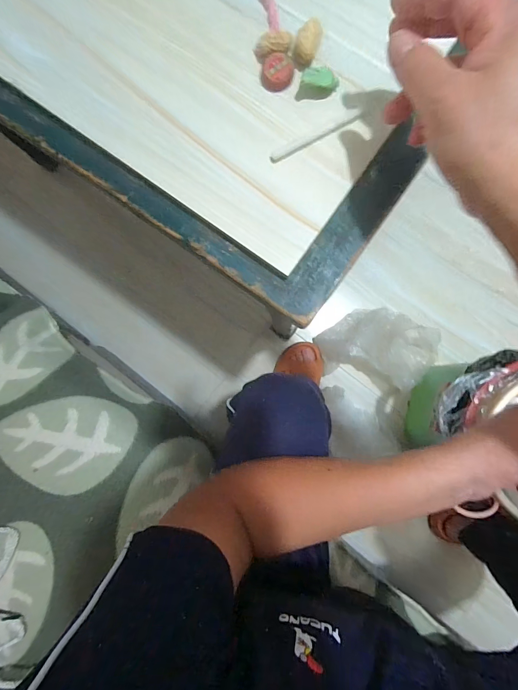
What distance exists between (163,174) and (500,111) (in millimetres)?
223

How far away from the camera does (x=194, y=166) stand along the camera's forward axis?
0.883 feet

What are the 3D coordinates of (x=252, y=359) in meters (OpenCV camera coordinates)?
(-0.017, 0.036, 0.837)

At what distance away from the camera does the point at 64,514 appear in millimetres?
425

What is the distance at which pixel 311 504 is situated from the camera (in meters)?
0.268

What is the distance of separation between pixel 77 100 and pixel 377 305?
28.78 inches

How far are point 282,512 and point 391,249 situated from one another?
70.2cm

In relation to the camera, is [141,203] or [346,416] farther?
[346,416]

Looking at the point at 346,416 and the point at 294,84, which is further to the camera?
the point at 346,416

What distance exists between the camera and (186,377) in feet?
2.721

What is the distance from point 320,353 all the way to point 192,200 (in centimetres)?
56.7

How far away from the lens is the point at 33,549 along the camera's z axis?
0.424 metres

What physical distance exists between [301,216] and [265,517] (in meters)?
0.242

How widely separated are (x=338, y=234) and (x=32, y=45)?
0.300 m

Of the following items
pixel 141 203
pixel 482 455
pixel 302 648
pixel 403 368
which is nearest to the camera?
pixel 302 648

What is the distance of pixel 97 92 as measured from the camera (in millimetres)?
276

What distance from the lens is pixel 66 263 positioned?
0.866 metres

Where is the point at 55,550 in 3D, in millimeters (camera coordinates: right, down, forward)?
(-263, 267, 429)

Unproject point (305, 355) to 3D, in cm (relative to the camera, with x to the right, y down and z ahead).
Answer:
(11.1, 2.4, 78.8)

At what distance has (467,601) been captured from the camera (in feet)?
2.470

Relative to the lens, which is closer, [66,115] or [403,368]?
[66,115]

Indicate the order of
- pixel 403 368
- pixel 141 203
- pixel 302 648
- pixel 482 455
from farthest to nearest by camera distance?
1. pixel 403 368
2. pixel 141 203
3. pixel 482 455
4. pixel 302 648

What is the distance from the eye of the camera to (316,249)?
271 mm
